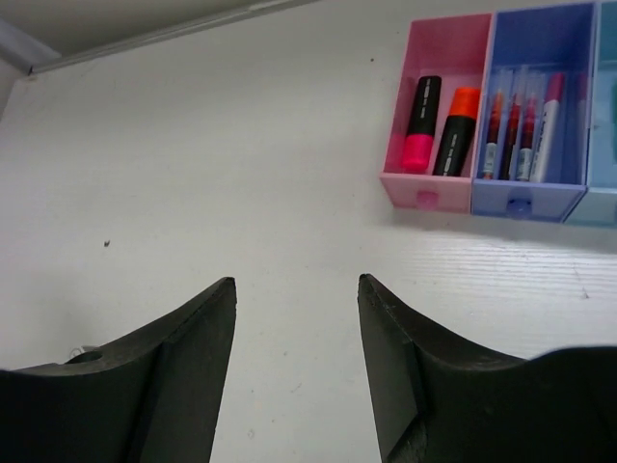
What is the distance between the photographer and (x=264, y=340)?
1.284 feet

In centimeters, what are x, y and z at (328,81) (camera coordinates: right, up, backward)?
(2.2, 18.6, -46.3)

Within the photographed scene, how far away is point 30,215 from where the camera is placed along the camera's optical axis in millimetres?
598

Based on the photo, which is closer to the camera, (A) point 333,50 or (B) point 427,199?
(B) point 427,199

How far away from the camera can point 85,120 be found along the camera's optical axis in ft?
2.044

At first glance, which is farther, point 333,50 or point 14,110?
point 14,110

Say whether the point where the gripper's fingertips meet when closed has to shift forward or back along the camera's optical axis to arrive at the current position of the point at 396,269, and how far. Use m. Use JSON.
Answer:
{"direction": "forward", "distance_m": 0.215}

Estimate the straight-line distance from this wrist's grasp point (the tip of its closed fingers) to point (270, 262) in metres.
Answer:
0.270

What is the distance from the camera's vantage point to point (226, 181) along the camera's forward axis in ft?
1.552

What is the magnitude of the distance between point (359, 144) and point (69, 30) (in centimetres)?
66.4

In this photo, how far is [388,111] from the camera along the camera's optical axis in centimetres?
42.0

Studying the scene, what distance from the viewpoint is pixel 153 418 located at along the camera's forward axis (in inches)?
2.77

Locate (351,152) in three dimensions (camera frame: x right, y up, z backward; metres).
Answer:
(0.045, 0.090, -0.421)

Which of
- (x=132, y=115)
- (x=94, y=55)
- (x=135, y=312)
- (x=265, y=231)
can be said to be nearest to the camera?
(x=265, y=231)

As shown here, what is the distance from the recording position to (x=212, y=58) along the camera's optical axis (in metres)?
0.554

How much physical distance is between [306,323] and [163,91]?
1.384ft

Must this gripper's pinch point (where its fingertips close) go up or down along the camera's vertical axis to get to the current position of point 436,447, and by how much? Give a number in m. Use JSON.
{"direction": "down", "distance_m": 0.017}

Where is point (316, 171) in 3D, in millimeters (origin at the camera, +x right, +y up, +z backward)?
(7, 71, -430)

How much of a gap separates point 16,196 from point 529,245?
74.8 cm

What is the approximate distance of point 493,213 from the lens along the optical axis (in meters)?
0.339

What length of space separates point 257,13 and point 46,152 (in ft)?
1.380

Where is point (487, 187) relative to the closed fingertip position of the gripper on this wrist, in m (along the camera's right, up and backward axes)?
(0.141, 0.055, -0.142)

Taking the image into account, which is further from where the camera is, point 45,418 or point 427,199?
point 427,199

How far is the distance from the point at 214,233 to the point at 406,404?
15.97 inches

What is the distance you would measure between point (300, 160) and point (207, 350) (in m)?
0.356

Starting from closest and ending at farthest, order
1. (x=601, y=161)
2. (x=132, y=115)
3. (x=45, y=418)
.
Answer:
1. (x=45, y=418)
2. (x=601, y=161)
3. (x=132, y=115)

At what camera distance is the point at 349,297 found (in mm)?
373
